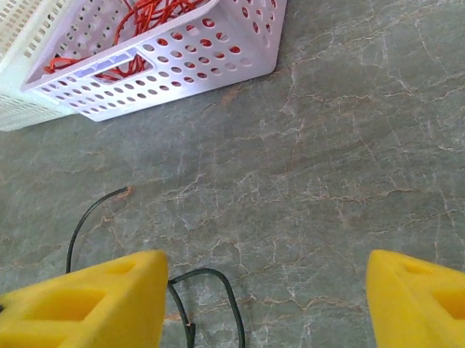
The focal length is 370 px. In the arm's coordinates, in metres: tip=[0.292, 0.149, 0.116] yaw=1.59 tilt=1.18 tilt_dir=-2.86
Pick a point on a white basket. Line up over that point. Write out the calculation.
White basket: pixel (239, 24)
Spot straight below the gripper: (387, 324)
Offset right in the image ≈ -0.047 m
Offset up in the image ≈ 0.176 m
Image right, in the arm's axes = (cos(yaw), sin(yaw)) = (cos(1.59), sin(1.59)) = (-0.019, 1.000)
Image up, in the arm's axes = (-sin(yaw), cos(yaw)) = (-1.000, -0.019)
Move = offset right × image right + offset up × image up = -0.047 × (-0.019, 1.000) + 0.176 × (-1.000, -0.019) = (-0.175, -0.050) m
Goal = tip + move = (0.292, 0.149) + (-0.175, -0.050) = (0.117, 0.099) m
Length of the move = √((-0.175)² + (-0.050)²) = 0.182 m
Lined up to begin with (within 0.02 m)? 0.182 ≥ 0.02, so no
